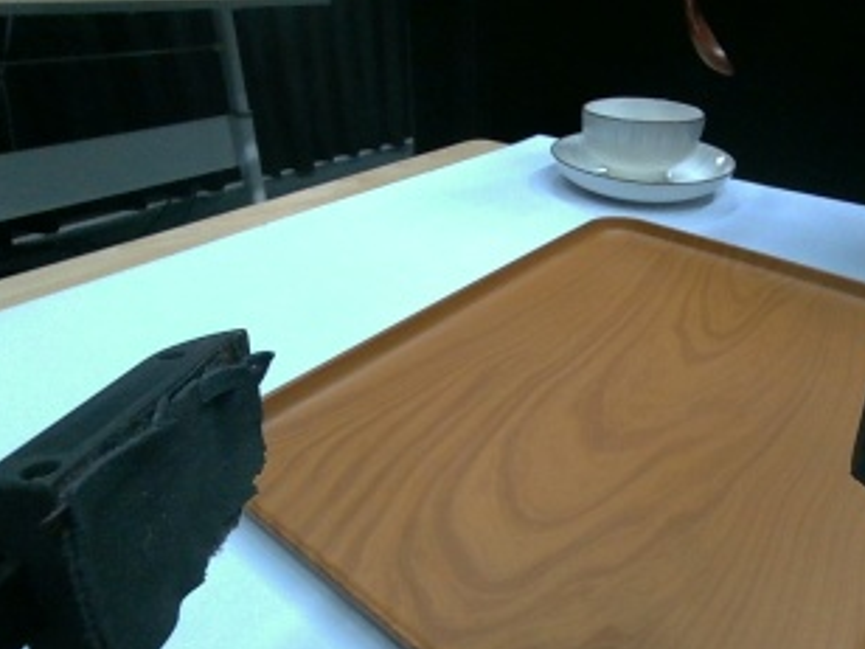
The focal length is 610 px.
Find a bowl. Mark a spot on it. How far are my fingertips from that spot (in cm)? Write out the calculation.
Where the fingertips would meet: pixel (554, 345), depth ≈ 11.2 cm
Bowl: pixel (641, 133), depth ≈ 54.8 cm
Forward = object depth − fingertip depth = 54.8 − 11.2 = 43.6 cm
Right of the fingertips ≈ 11.7 cm
Down from the fingertips ≈ -18.3 cm
Distance = √(forward² + right² + down²) = √(43.6² + 11.7² + (-18.3)²) = 48.7 cm
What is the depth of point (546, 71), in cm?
101.4
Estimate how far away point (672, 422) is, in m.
0.301
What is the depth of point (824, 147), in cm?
69.4
